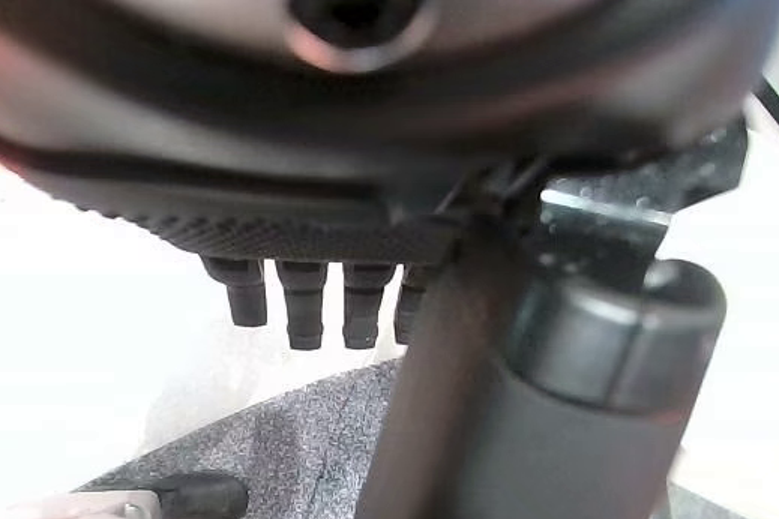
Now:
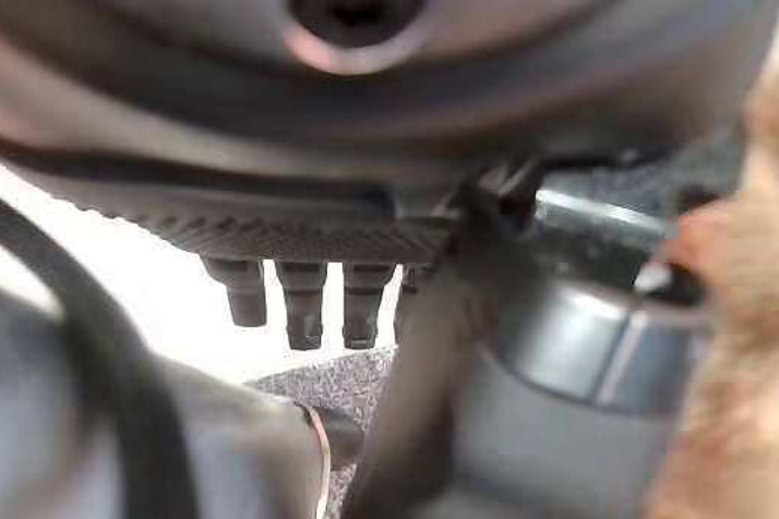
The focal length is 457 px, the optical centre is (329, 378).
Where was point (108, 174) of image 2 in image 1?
on the gripper
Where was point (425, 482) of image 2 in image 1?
on the gripper
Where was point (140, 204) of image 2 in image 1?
on the gripper
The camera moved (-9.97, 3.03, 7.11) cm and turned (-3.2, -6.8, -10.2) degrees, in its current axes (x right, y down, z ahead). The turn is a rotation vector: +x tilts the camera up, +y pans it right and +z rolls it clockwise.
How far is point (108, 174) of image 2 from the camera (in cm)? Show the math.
Same point in image 1: it moves with the camera, so can't triangulate
Depth by eye ≈ 6.6 cm
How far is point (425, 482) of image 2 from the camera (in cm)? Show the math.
Same point in image 1: it moves with the camera, so can't triangulate
Depth by eye ≈ 7.5 cm
